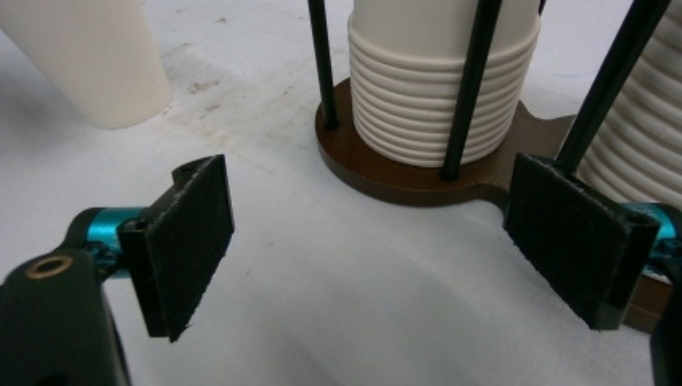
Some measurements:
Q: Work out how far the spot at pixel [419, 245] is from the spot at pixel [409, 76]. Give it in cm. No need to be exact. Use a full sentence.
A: The 3D distance between the spot at pixel [419, 245] and the spot at pixel [409, 76] comes to 6 cm.
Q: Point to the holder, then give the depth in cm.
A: [402, 182], 15 cm
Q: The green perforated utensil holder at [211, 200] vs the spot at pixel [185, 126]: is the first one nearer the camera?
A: There isn't a green perforated utensil holder in this view.
